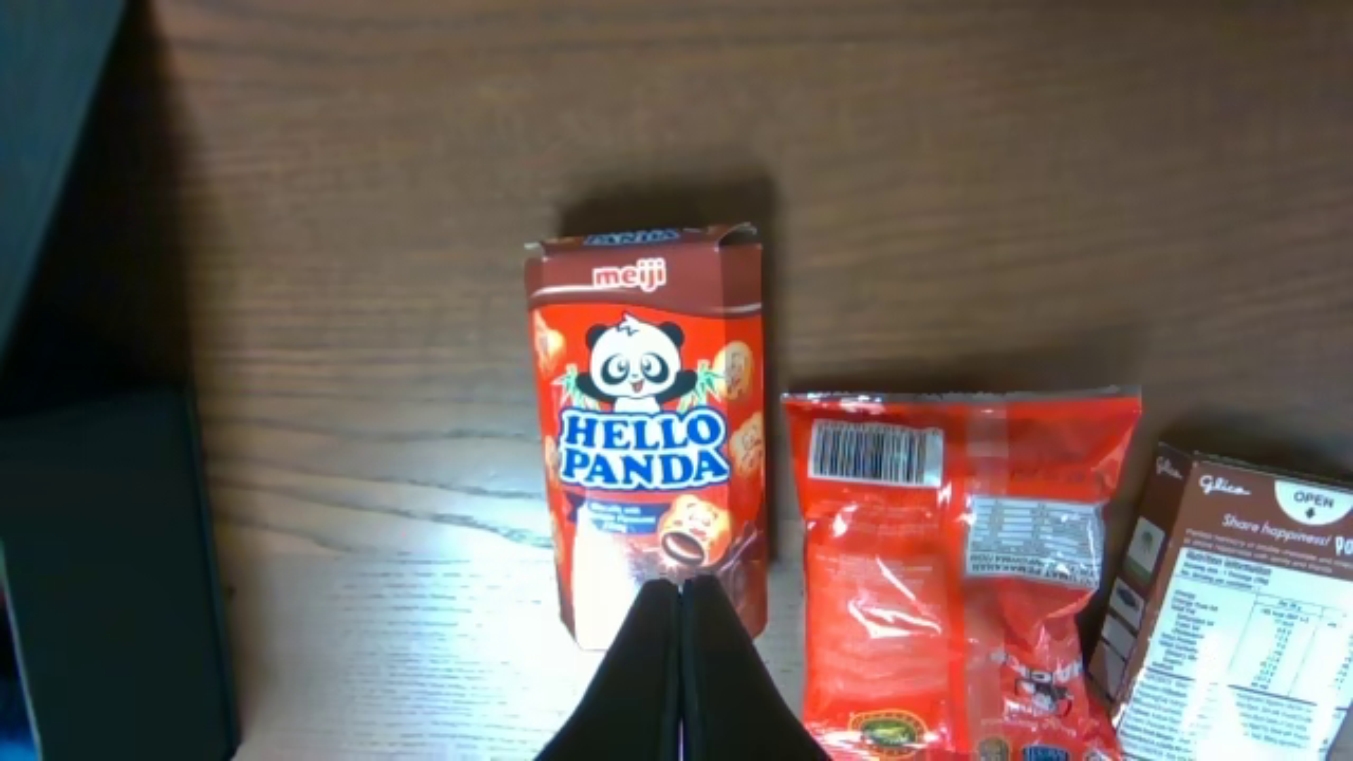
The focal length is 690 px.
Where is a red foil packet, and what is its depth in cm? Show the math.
Position in the image: (962, 561)
Endpoints: (804, 576), (1100, 576)
Span in the image = 1100 − 804 = 296 px
Actual span ≈ 9.5 cm
Distance = focal length × actual span ÷ span in the image = 690 × 9.5 ÷ 296 = 22.1 cm
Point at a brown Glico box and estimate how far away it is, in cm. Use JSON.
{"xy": [1248, 571], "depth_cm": 22.4}
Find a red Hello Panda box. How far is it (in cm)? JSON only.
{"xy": [645, 423], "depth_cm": 22.6}
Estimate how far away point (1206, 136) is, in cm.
22.5
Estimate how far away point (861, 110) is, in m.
0.238
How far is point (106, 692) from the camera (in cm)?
24.4
